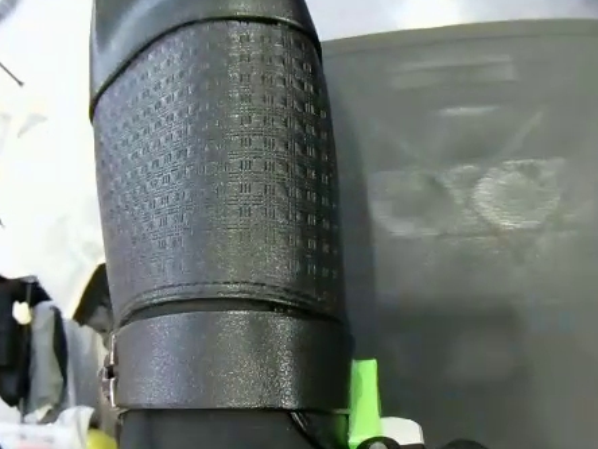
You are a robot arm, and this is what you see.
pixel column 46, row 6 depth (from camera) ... 93.5 inches.
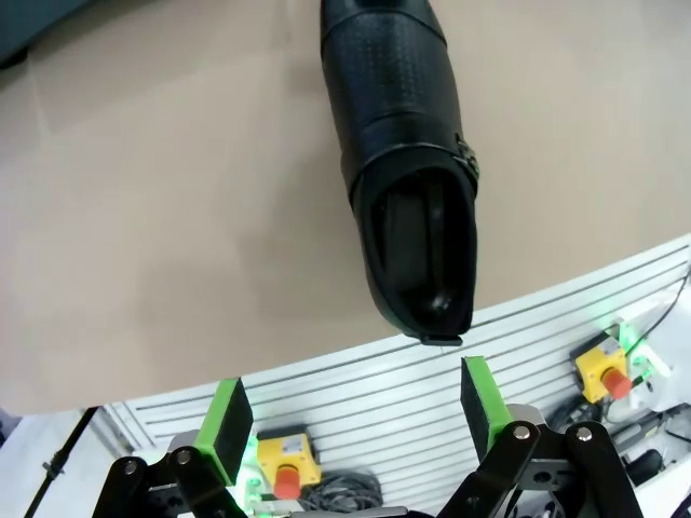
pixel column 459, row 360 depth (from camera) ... 20.4 inches.
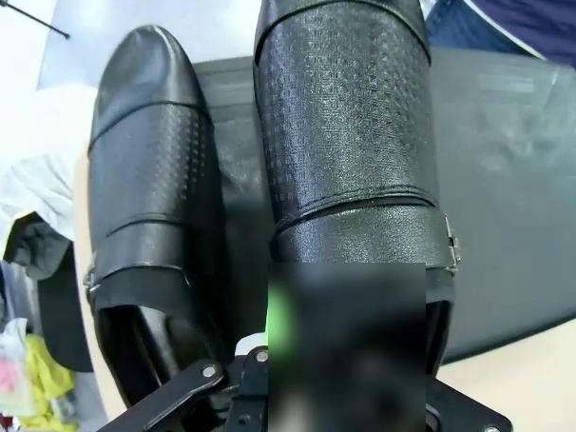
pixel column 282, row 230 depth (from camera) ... 4.5 inches.
